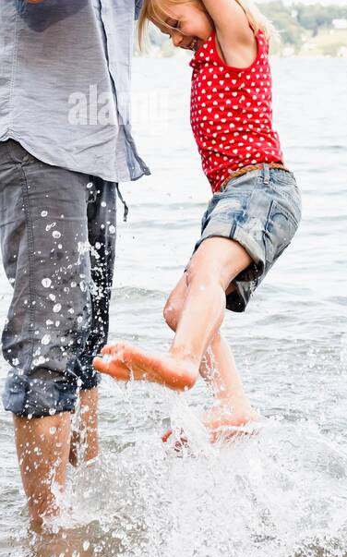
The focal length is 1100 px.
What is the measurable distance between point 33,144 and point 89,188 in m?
0.46

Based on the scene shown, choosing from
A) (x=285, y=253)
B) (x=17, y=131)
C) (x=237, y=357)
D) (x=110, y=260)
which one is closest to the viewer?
(x=17, y=131)

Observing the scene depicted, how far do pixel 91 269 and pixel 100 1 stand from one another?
103cm

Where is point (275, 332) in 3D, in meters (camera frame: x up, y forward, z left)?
(-0.35, 7.54, -0.69)

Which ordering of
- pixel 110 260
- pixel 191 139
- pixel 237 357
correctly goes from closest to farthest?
pixel 110 260 → pixel 237 357 → pixel 191 139

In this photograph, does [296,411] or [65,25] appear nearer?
[65,25]

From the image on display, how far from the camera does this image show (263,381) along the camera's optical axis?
642 cm

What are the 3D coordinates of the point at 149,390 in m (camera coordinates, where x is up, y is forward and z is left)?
(-0.62, 6.24, 0.14)

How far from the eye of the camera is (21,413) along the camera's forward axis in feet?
12.8

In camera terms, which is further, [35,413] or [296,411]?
[296,411]

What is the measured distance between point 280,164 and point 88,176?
2.89 feet

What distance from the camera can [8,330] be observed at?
12.8 ft

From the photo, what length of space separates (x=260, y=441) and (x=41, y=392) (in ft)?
4.37

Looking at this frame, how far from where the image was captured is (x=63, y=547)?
4203 mm

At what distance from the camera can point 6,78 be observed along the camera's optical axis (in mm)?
3688

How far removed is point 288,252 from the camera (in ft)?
35.7

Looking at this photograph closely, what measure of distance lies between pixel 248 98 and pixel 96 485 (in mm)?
1700

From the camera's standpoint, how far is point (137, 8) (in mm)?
4440

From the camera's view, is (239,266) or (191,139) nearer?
(239,266)

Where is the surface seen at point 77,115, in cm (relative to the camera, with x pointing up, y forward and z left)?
(57, 384, 34)

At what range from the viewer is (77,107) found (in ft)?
12.6

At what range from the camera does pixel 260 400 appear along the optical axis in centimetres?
609

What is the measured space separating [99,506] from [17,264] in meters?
1.21
